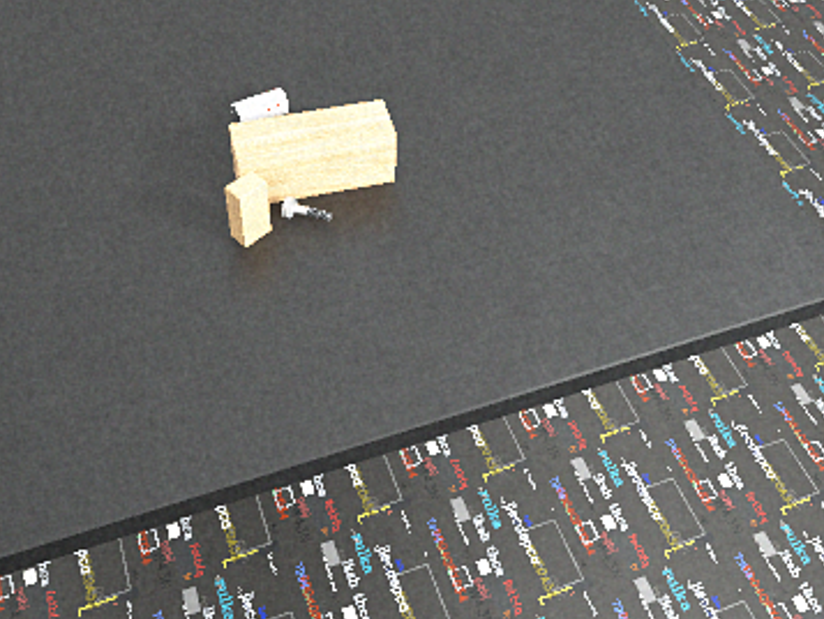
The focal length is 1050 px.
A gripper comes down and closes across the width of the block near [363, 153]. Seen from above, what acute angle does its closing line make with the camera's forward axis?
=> 16°
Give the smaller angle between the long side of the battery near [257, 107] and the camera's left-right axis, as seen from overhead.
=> 31°
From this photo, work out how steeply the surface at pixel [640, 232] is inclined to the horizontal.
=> 0°
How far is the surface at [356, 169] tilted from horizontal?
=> 90°
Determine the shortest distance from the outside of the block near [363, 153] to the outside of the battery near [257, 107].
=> 4 centimeters
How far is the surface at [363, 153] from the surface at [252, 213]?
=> 11 centimeters
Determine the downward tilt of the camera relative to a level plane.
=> 54°
